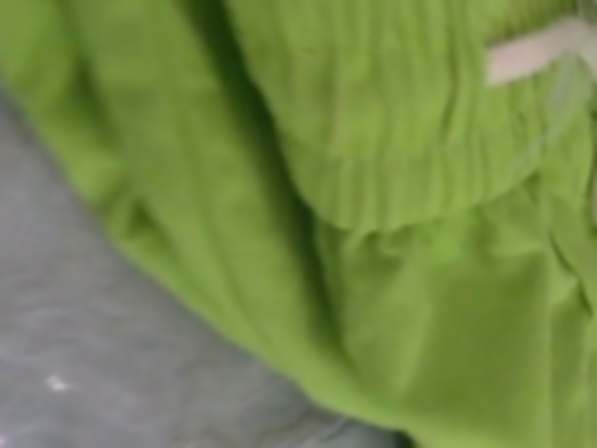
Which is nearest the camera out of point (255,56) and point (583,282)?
point (255,56)

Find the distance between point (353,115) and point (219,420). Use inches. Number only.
3.1

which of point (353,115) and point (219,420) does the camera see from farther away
point (219,420)

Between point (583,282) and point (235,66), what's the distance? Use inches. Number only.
4.0

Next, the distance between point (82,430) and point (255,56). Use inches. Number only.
3.1

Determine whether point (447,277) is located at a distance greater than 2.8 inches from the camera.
yes

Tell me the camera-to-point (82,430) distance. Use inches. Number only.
5.9

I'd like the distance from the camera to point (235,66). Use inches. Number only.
5.4

